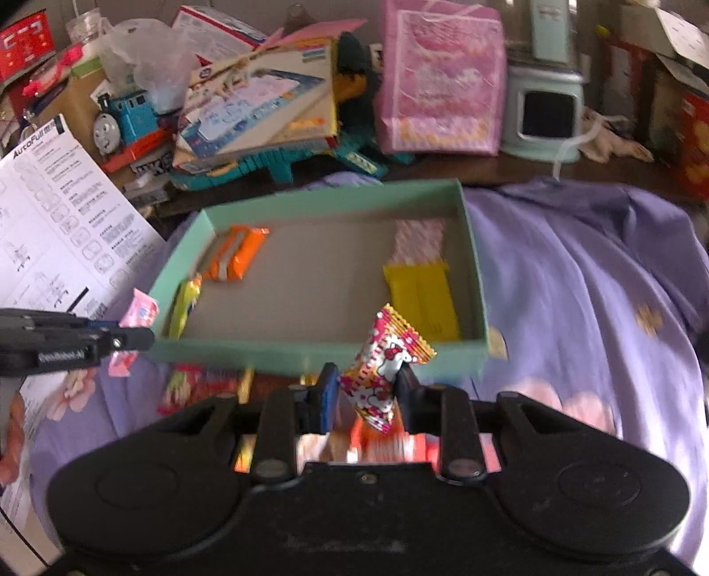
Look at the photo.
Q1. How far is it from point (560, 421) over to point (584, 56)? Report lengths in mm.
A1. 1008

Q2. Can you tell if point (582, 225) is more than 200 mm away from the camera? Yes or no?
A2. yes

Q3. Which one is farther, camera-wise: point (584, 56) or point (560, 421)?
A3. point (584, 56)

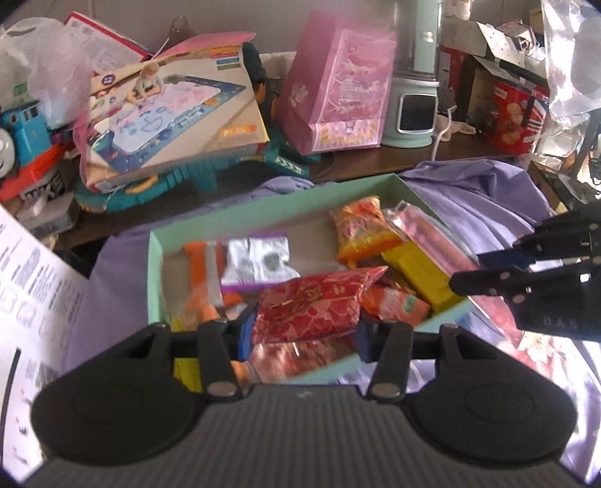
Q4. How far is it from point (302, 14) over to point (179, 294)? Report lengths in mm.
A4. 823

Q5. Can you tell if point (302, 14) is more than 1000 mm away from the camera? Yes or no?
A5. no

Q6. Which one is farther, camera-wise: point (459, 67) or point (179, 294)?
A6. point (459, 67)

